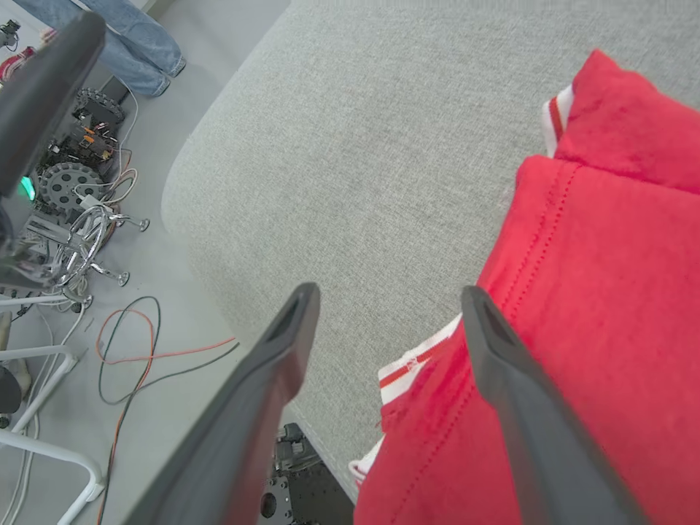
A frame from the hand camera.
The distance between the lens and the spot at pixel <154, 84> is 204cm.
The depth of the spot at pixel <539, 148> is 17cm.
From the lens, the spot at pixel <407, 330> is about 18cm away.
